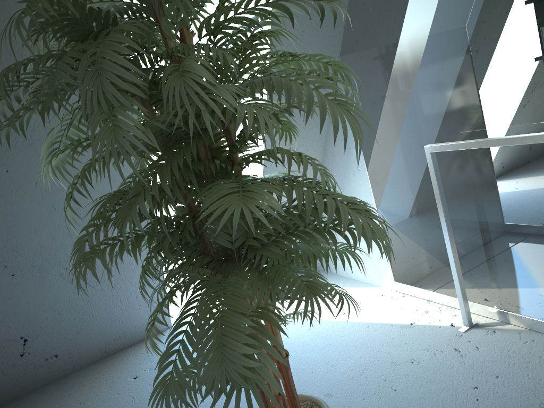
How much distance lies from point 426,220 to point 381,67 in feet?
2.55

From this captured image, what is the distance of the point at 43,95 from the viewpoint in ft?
3.41

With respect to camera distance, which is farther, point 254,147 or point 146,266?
point 254,147

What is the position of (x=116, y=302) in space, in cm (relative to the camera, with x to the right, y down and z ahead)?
(-90, 57, 273)

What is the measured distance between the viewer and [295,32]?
226 cm

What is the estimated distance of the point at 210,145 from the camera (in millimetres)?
1255

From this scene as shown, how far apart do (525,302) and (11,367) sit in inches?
103

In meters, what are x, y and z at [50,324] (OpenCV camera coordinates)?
(-1.20, 0.66, 2.56)

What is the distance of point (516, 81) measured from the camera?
5.59ft

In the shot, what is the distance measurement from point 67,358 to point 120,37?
7.95 ft

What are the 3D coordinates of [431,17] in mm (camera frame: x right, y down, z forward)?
(652, -763, 1924)

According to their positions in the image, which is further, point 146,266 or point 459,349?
point 459,349

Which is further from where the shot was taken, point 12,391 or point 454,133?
point 12,391

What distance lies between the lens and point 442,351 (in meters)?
2.03

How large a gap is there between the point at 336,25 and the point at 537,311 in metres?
1.60

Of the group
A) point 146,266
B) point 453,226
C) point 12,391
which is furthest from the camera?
point 12,391

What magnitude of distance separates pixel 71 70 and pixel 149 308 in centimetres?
215

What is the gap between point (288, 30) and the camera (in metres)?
2.23

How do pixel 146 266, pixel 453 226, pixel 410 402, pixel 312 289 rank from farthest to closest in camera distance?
1. pixel 453 226
2. pixel 410 402
3. pixel 146 266
4. pixel 312 289

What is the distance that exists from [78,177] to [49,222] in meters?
1.09

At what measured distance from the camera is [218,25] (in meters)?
1.20

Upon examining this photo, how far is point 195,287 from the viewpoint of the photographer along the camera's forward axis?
133 centimetres

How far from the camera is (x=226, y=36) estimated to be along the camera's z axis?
1194 mm
